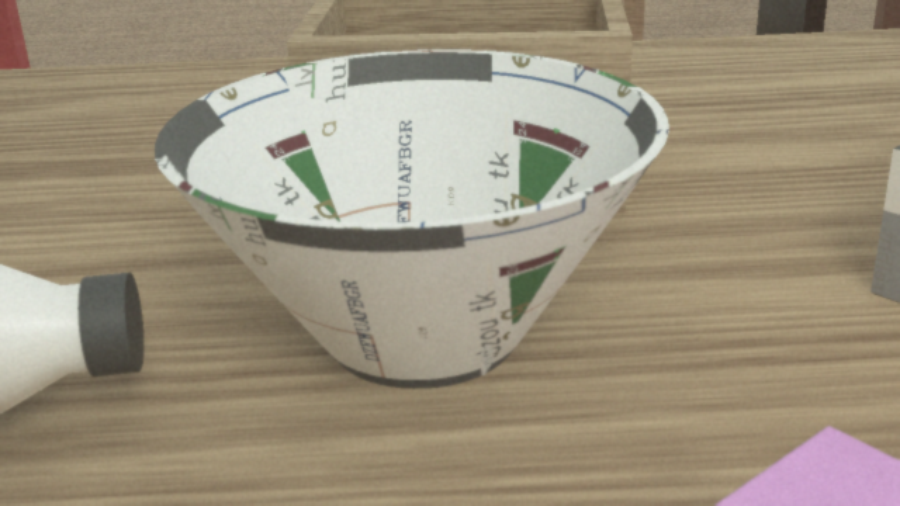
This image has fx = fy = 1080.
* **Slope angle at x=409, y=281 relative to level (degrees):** 59°
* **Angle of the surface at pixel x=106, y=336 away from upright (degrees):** 16°
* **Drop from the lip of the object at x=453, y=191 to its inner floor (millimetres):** 70mm
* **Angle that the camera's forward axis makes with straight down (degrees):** 63°
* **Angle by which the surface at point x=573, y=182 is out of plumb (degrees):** 31°
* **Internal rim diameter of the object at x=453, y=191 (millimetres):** 150mm
